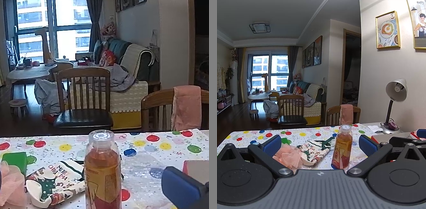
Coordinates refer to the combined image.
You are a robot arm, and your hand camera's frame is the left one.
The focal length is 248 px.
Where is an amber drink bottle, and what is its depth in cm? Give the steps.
Position in the image: (101, 176)
Edge pixels: (84, 178), (121, 177)
Apparent size = sqrt((121 - 84)^2 + (178 - 177)^2) = 37 px
Physical size: about 6.3 cm
Distance = focal length * physical size / apparent size = 248 * 6.3 / 37 = 42.2 cm
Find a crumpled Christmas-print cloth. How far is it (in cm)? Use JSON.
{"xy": [59, 182], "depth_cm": 56.5}
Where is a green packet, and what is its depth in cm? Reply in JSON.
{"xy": [14, 159], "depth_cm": 64.5}
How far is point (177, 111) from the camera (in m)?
1.209
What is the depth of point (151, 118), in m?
1.229
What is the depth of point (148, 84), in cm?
207.9
